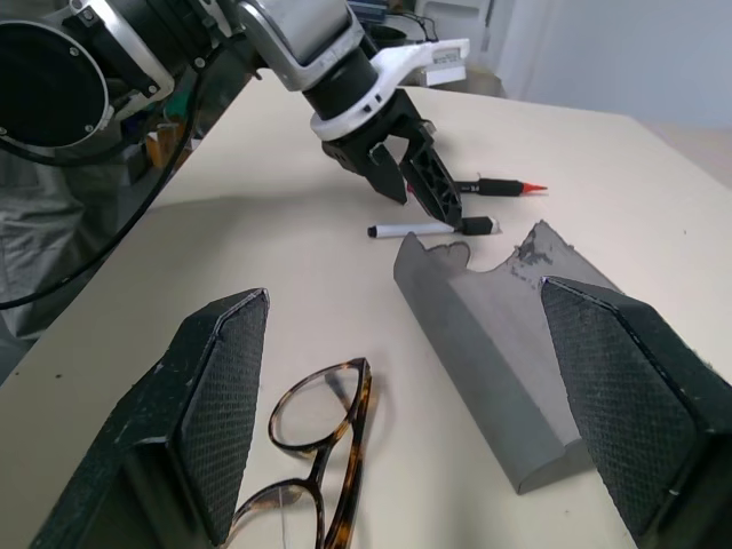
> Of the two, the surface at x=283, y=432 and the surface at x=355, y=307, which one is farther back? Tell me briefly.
Looks like the surface at x=355, y=307.
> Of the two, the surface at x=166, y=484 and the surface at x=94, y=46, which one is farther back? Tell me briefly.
Looks like the surface at x=94, y=46.
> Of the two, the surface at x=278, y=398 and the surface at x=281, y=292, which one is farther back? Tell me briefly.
Looks like the surface at x=281, y=292.
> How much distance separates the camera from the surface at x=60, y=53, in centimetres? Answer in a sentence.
I'd say 24 centimeters.
